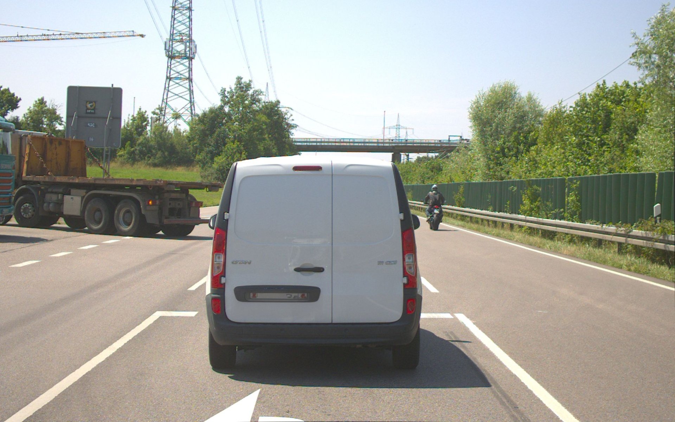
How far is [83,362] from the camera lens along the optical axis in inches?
410

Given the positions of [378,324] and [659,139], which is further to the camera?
[659,139]

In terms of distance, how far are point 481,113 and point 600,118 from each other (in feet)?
81.9

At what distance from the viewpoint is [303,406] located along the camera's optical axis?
8486mm

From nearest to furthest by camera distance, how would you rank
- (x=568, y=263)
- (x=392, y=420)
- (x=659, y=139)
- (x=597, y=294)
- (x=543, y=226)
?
(x=392, y=420) < (x=597, y=294) < (x=568, y=263) < (x=659, y=139) < (x=543, y=226)

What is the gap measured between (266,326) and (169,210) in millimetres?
26399

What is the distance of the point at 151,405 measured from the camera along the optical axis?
334 inches

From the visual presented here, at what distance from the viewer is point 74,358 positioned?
417 inches

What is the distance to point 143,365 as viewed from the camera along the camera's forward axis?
10.3 m

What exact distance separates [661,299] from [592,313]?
8.20 feet

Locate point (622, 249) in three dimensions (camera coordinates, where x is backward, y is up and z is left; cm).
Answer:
(-2870, -101, -683)

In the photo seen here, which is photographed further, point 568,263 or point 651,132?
point 651,132

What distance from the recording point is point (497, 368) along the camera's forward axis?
10.1 meters

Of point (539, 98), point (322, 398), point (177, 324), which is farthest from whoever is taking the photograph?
point (539, 98)

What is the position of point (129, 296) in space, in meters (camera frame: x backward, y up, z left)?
(-16.34, -1.21, 2.79)

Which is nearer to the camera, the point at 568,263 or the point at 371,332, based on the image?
the point at 371,332

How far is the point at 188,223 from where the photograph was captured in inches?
1371

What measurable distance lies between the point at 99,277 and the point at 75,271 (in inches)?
65.8

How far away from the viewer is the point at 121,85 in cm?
5049

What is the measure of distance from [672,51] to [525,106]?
34027 millimetres

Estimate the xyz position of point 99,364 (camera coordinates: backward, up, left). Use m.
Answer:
(-10.30, -1.34, 2.02)

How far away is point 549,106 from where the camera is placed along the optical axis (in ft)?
217

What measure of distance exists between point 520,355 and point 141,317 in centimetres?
493
